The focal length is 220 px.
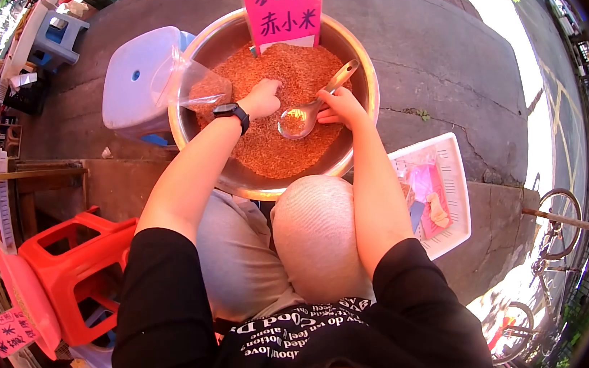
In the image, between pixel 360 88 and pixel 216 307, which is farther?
pixel 360 88

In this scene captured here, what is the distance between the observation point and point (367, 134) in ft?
1.09

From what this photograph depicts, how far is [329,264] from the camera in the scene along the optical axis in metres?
0.27

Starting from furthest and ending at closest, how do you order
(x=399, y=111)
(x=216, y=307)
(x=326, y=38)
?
1. (x=399, y=111)
2. (x=326, y=38)
3. (x=216, y=307)

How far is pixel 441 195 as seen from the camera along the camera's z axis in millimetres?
654

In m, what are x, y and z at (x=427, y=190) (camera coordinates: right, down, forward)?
(0.450, 0.021, 0.651)

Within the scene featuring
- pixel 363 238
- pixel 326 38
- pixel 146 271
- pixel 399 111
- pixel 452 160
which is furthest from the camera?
pixel 399 111

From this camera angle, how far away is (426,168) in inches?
25.13

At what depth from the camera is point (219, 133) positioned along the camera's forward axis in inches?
10.94

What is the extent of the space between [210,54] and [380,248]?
519 mm

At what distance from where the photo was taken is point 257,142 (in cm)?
45.8

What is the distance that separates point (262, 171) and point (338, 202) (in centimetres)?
22.6

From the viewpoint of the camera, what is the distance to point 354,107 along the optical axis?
1.169 ft

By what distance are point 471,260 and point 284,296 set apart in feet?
2.92

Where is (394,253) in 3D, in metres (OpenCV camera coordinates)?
(0.113, 0.078, 0.223)

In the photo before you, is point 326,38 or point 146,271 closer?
point 146,271

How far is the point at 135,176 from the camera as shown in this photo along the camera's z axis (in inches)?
24.95

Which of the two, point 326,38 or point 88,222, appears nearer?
point 326,38

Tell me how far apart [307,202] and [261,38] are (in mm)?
342

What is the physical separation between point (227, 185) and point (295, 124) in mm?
187

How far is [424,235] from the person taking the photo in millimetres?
672

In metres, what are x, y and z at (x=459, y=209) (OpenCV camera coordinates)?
(0.579, 0.087, 0.611)

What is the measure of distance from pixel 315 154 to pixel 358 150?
0.15 m
